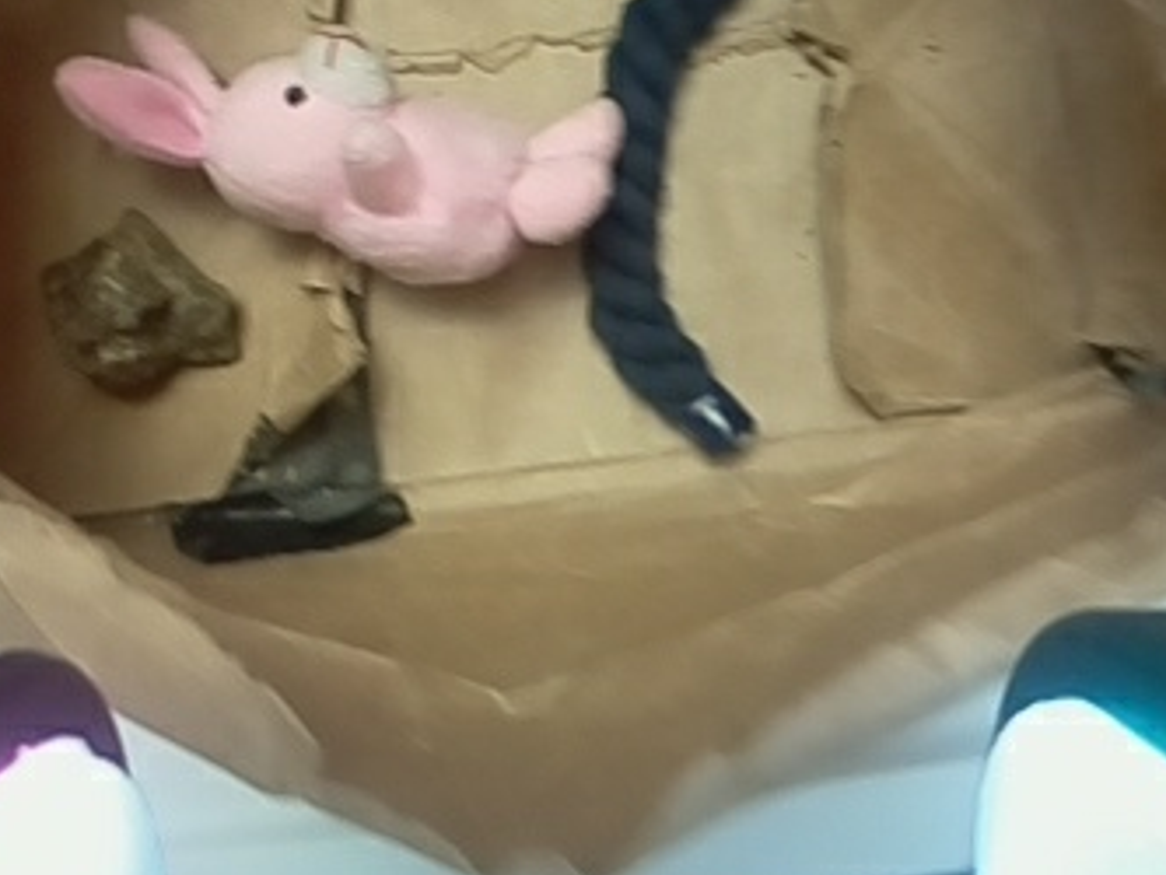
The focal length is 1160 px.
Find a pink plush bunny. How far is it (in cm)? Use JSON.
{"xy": [432, 190], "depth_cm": 21.4}
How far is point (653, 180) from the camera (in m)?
0.245
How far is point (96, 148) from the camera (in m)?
0.254
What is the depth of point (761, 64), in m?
0.254
